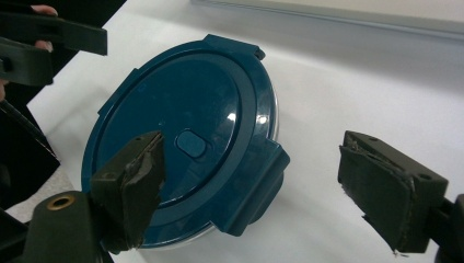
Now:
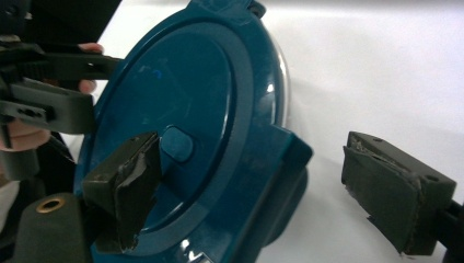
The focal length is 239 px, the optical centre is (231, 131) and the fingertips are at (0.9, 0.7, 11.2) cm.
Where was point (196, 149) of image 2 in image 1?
[208, 149]
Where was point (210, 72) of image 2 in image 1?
[222, 95]
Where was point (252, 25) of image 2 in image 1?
[255, 65]
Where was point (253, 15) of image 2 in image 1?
[256, 57]
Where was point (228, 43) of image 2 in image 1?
[236, 74]
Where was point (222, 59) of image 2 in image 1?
[231, 85]
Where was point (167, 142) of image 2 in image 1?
[181, 141]
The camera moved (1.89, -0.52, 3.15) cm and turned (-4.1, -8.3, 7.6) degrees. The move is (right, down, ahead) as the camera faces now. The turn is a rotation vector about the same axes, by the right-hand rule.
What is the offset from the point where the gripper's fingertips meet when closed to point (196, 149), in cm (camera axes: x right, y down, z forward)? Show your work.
Same point in image 1: (208, 149)
Lens distortion: small
With the camera's turn undone = (208, 149) rotated by (4.1, 8.3, -7.6) degrees = (244, 132)
Parallax in x = 244 - 196 = 48 px
Pixels from centre = 244 - 231 = 13 px
Depth = (focal length × move right - pixels from centre × move ahead) / parallax = (239 × 1.89 - 13 × 3.15) / 48 = (451.71 - 40.95) / 48 = 410.76 / 48 = 8.6 cm
Right of the camera = (x - centre x) × depth / focal length = (196 - 231) × 8.6 / 239 = -1.3 cm
Down from the camera = (y - centre y) × depth / focal length = (149 - 131) × 8.6 / 239 = 0.6 cm
From the fingertips = (right, down, depth) - fingertips = (-1.3, 0.6, 8.6) - (0.9, 0.7, 11.2) = (-2.2, -0.1, -2.6) cm
Between the fingers? maybe
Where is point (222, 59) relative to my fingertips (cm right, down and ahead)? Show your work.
Same point in image 1: (231, 85)
Lens distortion: small
With the camera's turn undone = (231, 85) rotated by (4.1, 8.3, -7.6) degrees = (259, 65)
Parallax in x = 259 - 222 = 37 px
Pixels from centre = 259 - 231 = 28 px
Depth = (focal length × move right - pixels from centre × move ahead) / parallax = (239 × 1.89 - 28 × 3.15) / 37 = (451.71 - 88.2) / 37 = 363.51 / 37 = 9.8 cm
Right of the camera = (x - centre x) × depth / focal length = (222 - 231) × 9.8 / 239 = -0.4 cm
Down from the camera = (y - centre y) × depth / focal length = (59 - 131) × 9.8 / 239 = -3.0 cm
From the fingertips = (right, down, depth) - fingertips = (-0.4, -3.0, 9.8) - (0.9, 0.7, 11.2) = (-1.3, -3.7, -1.4) cm
Between the fingers? no
